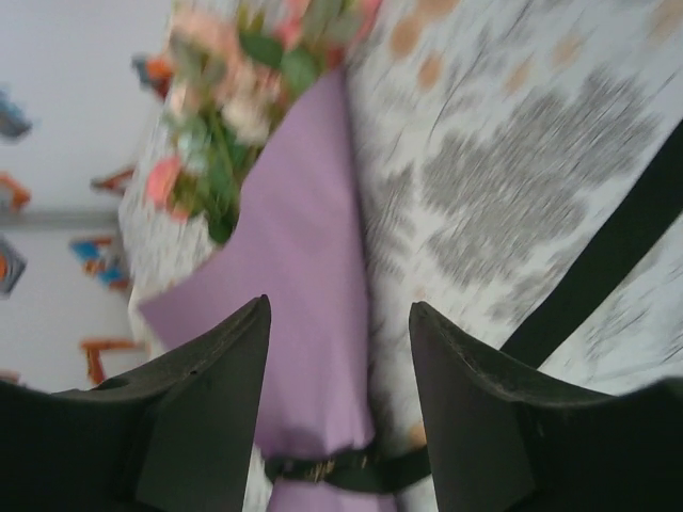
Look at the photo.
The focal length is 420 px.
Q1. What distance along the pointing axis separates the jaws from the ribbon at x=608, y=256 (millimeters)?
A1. Still 62 mm.

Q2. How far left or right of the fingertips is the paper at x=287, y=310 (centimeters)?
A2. Approximately 5.0 cm left.

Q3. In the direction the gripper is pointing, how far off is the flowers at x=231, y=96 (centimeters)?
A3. I'd say 29.6 cm.

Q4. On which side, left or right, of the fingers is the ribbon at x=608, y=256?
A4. My answer: right.

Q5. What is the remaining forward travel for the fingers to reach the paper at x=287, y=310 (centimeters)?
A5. It's 12.4 cm.

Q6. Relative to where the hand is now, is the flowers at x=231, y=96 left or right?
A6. The answer is left.

